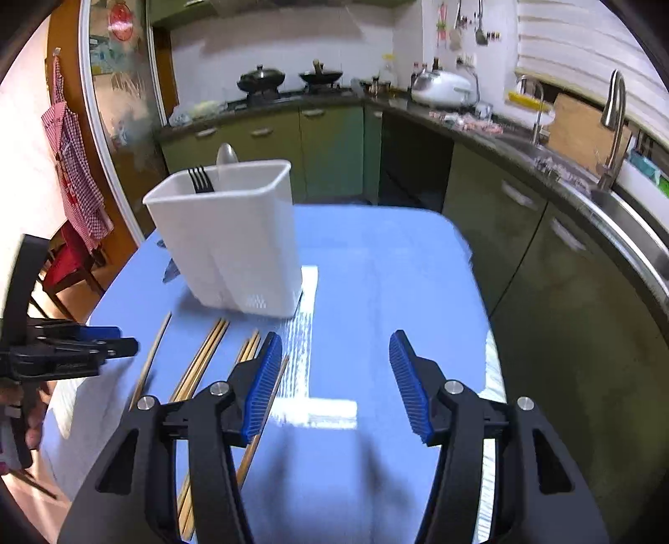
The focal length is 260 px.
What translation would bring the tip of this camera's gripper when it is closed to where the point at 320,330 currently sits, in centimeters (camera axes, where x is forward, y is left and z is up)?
(14.4, 1.3, -2.2)

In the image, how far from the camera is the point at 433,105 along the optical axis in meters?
1.025

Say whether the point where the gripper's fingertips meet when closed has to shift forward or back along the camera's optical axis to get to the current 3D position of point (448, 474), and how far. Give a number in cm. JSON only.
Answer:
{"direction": "back", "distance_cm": 8.7}

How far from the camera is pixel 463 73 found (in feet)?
3.337

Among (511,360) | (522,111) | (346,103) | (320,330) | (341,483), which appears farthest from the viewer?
(346,103)

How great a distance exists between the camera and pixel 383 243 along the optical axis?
0.374m

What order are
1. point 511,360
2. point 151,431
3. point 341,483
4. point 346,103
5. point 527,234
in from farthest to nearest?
point 346,103 → point 511,360 → point 527,234 → point 341,483 → point 151,431

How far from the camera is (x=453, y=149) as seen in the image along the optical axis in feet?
2.354

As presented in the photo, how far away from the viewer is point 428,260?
34.4 centimetres

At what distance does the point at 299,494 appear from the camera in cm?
15.3

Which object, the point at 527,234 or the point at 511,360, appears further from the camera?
the point at 511,360

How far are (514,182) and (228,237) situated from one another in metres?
0.668

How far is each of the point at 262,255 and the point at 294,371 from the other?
116mm

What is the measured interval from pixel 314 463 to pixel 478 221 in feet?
2.570

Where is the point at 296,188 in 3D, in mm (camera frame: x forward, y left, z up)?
(1659, 239, 588)

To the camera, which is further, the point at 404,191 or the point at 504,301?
the point at 404,191

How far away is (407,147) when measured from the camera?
3.321 ft

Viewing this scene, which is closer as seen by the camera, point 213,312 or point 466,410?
point 466,410

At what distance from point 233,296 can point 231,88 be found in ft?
6.413

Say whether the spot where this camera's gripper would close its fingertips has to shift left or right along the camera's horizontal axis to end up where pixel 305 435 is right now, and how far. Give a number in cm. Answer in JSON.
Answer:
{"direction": "left", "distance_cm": 2.5}

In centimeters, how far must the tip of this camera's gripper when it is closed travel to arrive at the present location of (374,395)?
12.1

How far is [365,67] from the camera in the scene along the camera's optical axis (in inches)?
60.76

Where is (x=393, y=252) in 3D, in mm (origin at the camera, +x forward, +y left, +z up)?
(357, -86, 33)

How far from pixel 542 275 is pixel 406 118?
83.8 cm

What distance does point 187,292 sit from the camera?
321 mm

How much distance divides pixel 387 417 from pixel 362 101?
1.623m

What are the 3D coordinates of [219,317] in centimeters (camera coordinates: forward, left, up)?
(28.9, 13.7, -5.0)
